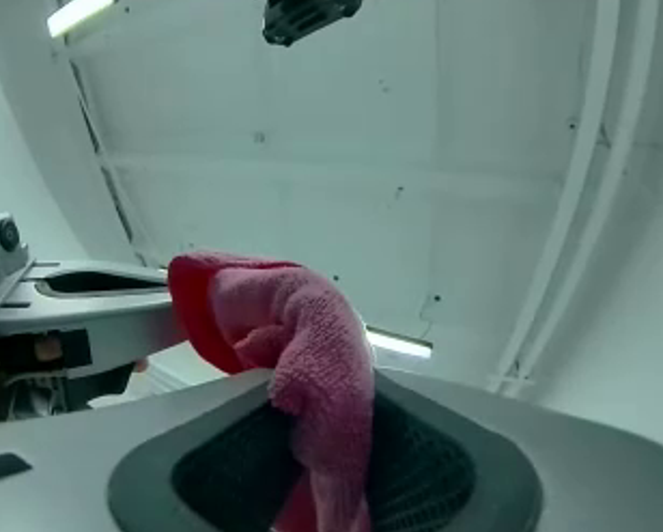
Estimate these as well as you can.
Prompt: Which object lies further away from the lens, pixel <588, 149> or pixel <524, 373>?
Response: Pixel <524, 373>.

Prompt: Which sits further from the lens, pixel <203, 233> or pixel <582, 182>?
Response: Pixel <203, 233>.

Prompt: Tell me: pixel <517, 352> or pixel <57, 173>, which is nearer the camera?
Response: Pixel <517, 352>.

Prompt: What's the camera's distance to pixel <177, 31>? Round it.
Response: 2.2 m.

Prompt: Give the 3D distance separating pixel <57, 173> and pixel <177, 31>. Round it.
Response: 2.8 m.

